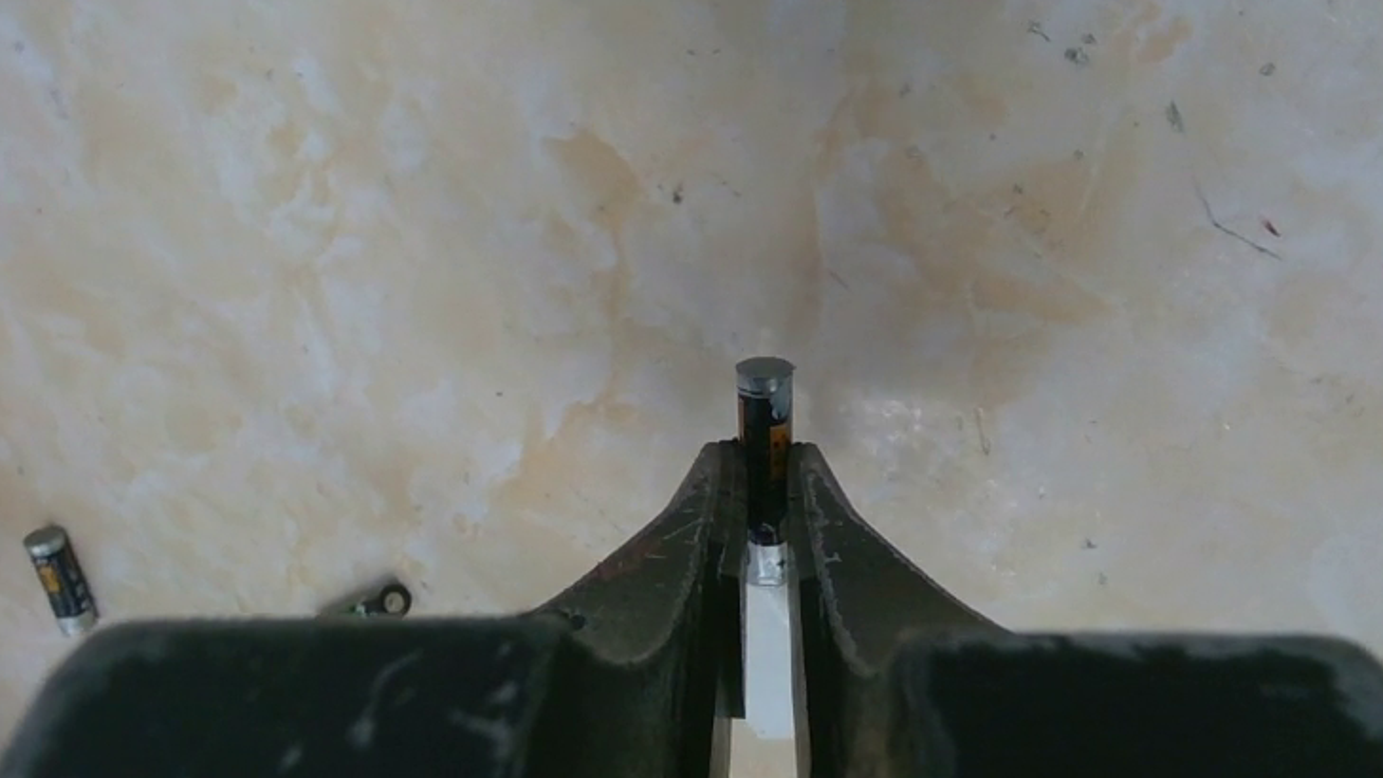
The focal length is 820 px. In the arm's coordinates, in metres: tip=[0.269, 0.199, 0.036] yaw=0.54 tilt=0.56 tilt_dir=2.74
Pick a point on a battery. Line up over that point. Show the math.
Battery: pixel (48, 547)
Spot straight below the gripper: (804, 407)
Offset right in the image ≈ -0.256 m
Offset up in the image ≈ -0.093 m
Image right, in the arm's axes = (cos(yaw), sin(yaw)) = (cos(0.54), sin(0.54)) = (0.858, 0.514)
Image up, in the arm's axes = (-sin(yaw), cos(yaw)) = (-0.514, 0.858)
Move = offset right × image right + offset up × image up = -0.256 × (0.858, 0.514) + (-0.093) × (-0.514, 0.858) = (-0.172, -0.211) m
Target = tip + move = (0.269, 0.199) + (-0.172, -0.211) = (0.097, -0.012) m
Length of the move = √((-0.172)² + (-0.211)²) = 0.272 m
Lined up before the move (within 0.02 m)? 0.272 ≥ 0.02, so no
